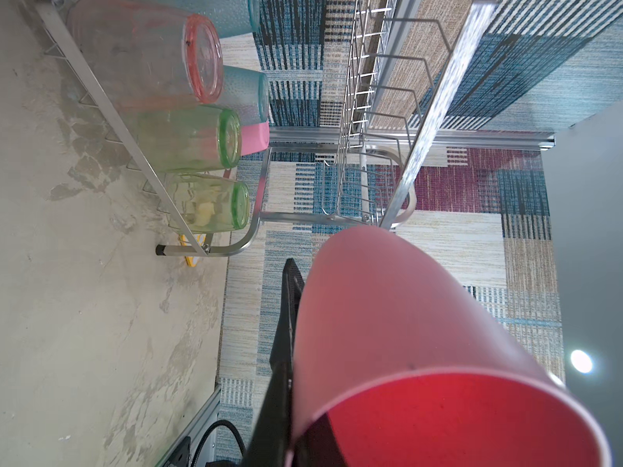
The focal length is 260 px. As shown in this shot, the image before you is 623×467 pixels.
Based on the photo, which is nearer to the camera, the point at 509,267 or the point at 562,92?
the point at 562,92

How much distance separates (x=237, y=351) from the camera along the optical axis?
30.46 inches

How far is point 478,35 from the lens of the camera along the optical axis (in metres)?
0.153

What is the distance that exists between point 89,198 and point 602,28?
0.810 m

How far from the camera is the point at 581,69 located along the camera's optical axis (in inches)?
22.03

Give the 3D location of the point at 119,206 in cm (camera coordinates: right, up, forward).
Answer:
(-24.0, 3.1, 30.9)

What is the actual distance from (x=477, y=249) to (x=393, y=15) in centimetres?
62.4

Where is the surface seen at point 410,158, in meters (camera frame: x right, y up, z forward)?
(0.082, 0.060, 0.225)

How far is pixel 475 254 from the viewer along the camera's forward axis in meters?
0.794

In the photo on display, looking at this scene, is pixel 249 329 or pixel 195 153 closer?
pixel 195 153

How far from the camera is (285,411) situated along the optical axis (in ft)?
0.230

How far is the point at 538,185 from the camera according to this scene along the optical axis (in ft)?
2.689

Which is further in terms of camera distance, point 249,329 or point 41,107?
point 249,329

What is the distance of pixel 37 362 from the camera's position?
0.221 metres

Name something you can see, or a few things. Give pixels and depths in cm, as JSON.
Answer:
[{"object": "salmon cup", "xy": [159, 56], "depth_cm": 19.0}, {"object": "green cup", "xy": [192, 137], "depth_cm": 26.8}, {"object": "teal cup", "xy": [249, 95], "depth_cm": 32.1}]

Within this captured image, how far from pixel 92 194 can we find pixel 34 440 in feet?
0.726

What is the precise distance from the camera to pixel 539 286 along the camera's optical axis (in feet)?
2.562

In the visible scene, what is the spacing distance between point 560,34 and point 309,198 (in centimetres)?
60.5
